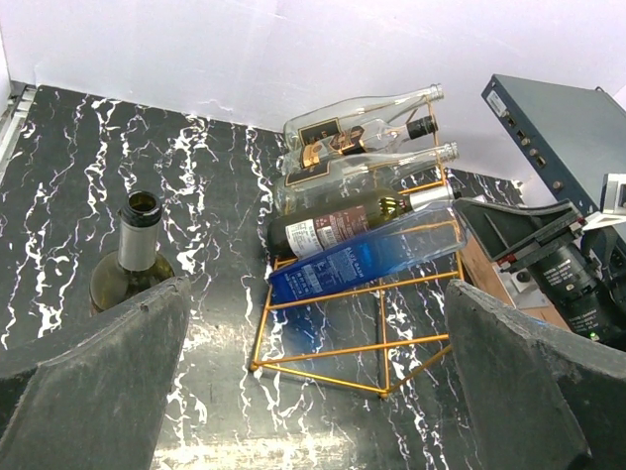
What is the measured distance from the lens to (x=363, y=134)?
2.371 ft

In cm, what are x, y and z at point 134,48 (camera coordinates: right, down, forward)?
(-30.6, -31.9, 73.6)

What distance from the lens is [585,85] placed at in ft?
3.095

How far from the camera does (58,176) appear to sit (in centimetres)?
64.8

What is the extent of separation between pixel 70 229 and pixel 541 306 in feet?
2.716

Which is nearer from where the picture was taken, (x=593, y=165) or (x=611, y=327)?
(x=611, y=327)

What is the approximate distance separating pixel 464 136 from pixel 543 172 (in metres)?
0.404

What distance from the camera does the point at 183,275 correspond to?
620 millimetres

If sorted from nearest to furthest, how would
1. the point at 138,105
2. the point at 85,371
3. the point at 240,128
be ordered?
the point at 85,371 < the point at 138,105 < the point at 240,128

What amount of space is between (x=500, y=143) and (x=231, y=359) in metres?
0.844

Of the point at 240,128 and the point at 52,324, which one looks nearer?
the point at 52,324

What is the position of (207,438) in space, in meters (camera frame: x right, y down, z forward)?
(-0.123, 0.238, 0.498)

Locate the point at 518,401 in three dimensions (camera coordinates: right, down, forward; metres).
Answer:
(0.046, 0.037, 0.094)

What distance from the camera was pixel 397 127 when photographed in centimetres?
72.0

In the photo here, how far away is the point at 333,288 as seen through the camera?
1.859ft

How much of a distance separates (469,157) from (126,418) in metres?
1.086

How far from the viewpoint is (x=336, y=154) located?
731mm

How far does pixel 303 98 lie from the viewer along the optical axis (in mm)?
863

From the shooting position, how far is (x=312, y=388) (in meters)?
0.583

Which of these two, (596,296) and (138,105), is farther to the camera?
(138,105)

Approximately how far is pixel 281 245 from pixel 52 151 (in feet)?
1.273

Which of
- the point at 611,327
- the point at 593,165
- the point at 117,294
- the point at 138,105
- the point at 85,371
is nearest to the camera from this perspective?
the point at 85,371

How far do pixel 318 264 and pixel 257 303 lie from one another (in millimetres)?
127
